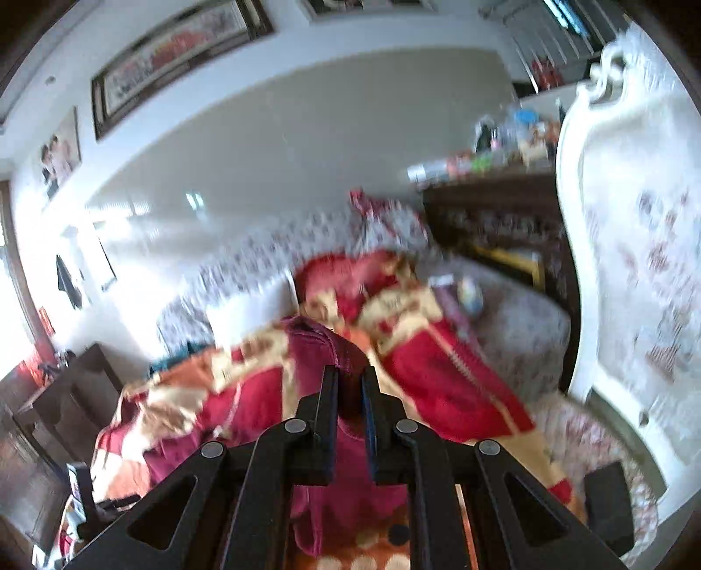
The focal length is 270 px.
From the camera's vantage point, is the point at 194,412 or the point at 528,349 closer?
the point at 528,349

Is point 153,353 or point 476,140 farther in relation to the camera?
point 153,353

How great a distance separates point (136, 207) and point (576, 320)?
2.070 metres

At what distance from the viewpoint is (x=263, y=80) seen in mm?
1045

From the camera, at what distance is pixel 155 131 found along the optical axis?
3.415ft

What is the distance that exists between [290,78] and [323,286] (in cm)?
117.4

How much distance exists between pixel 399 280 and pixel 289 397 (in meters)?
0.533

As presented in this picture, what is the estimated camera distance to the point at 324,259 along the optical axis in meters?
1.028

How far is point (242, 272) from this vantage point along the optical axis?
41.15 inches

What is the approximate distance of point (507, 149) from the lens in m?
0.757

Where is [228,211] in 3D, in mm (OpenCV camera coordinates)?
(-612, -473, 1263)

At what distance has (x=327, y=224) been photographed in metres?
1.038

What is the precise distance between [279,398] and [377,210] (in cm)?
84.2

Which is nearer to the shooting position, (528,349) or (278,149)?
(528,349)

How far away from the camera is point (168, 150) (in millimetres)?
1098

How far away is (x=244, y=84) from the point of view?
1.038 meters

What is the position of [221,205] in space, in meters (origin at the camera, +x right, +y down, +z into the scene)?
(-0.652, -0.509, 1.247)
